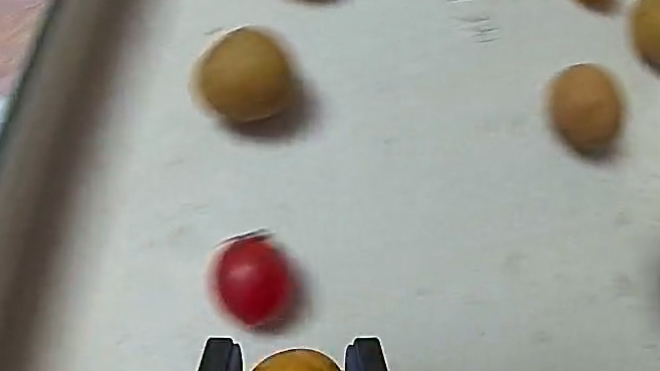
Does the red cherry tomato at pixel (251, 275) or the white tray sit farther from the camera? white tray
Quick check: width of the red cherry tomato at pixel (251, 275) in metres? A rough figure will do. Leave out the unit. 0.02
